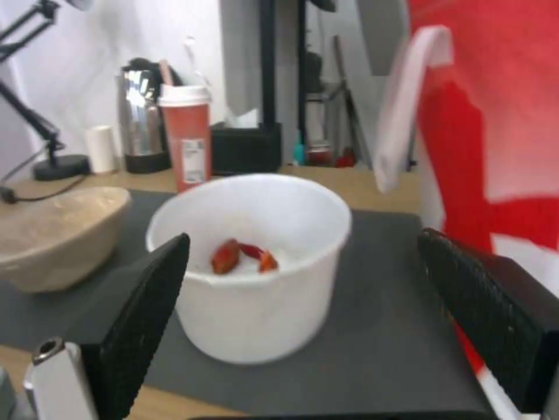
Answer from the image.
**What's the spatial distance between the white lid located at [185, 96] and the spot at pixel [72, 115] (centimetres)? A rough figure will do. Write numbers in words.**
eighty-four centimetres

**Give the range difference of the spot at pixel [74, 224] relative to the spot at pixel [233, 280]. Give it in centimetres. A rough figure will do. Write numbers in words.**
twenty-four centimetres

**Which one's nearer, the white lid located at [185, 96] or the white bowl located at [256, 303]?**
the white bowl

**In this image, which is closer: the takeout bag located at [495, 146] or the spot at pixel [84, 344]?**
the spot at pixel [84, 344]

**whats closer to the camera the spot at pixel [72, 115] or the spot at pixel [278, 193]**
the spot at pixel [278, 193]

